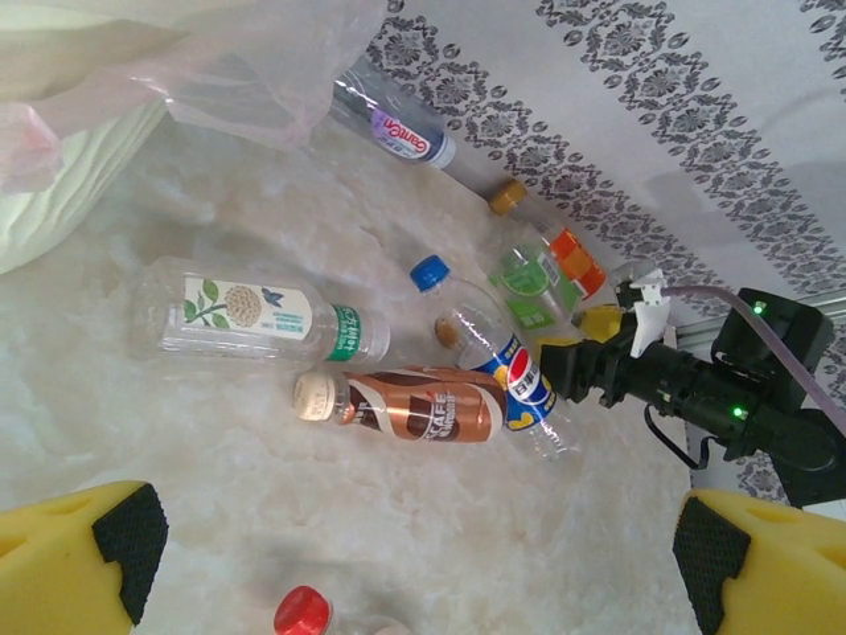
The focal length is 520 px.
What is the remaining forward travel for the fingers to reach the brown bottle near [415, 402]?
A. 46.2 cm B. 24.2 cm
=> B
If the gripper moves 70 cm in the direction it points, is it still short of the blue cap near [432, 270], or not?
A. No B. Yes
=> A
need to line the fingers up with the blue cap near [432, 270], which way, left or right?
A. right B. left
=> A
I need to center on the blue-labelled bottle near [471, 327]. Shift left or right?
A. right B. left
=> A
